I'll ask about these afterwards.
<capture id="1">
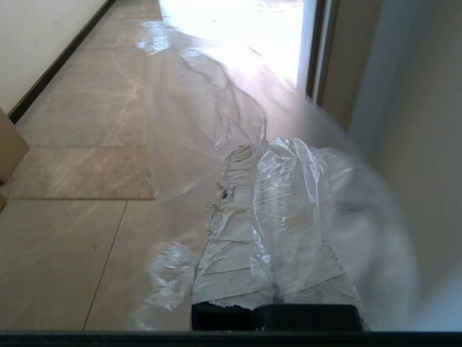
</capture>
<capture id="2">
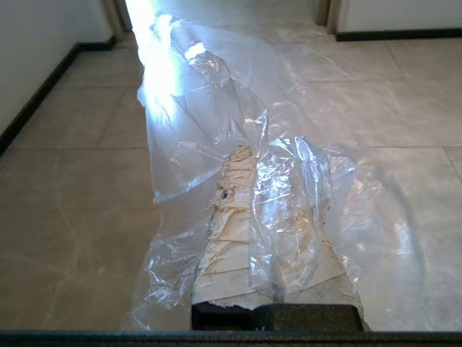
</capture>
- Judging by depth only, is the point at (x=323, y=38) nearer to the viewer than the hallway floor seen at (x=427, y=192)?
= nope
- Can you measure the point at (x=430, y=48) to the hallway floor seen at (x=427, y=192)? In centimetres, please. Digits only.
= 95.1
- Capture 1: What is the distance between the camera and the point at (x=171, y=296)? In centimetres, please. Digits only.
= 76.8
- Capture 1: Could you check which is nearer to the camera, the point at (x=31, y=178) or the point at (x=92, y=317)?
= point at (x=92, y=317)
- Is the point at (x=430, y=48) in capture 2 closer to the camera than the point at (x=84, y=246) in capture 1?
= nope
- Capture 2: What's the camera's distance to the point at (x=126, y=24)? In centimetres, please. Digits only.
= 177.8
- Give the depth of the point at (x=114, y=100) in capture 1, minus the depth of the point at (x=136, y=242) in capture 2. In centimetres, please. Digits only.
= 51.5
